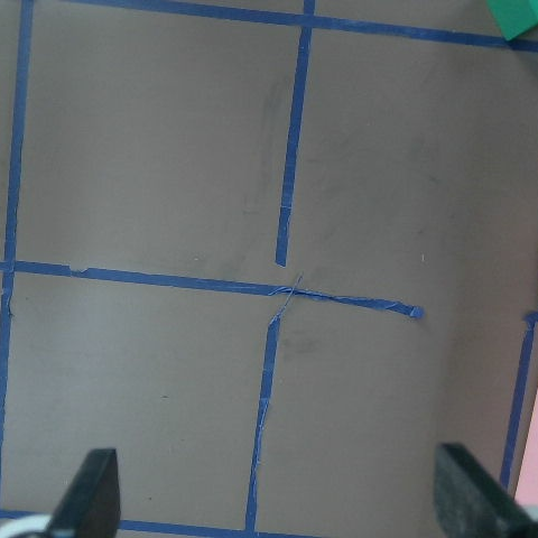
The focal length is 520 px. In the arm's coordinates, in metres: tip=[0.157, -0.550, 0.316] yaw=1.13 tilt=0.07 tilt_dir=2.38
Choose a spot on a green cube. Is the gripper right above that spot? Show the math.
Green cube: at (517, 16)
Where the gripper would land: (243, 322)
Error right in the image ≈ 0.228 m
Error up in the image ≈ 0.252 m
Image right, in the arm's axes = (cos(yaw), sin(yaw)) = (cos(1.13), sin(1.13)) = (0.427, 0.904)
Image up, in the arm's axes = (-sin(yaw), cos(yaw)) = (-0.904, 0.427)
Move = error right * image right + error up * image up = 0.228 * (0.427, 0.904) + 0.252 * (-0.904, 0.427) = (-0.130, 0.314) m
New position = tip + move = (0.157, -0.550) + (-0.130, 0.314) = (0.027, -0.236) m
Length of the move = sqrt((-0.130)^2 + 0.314^2) = 0.340 m
Lined up (within 0.02 m)? 0.340 >= 0.02, so no
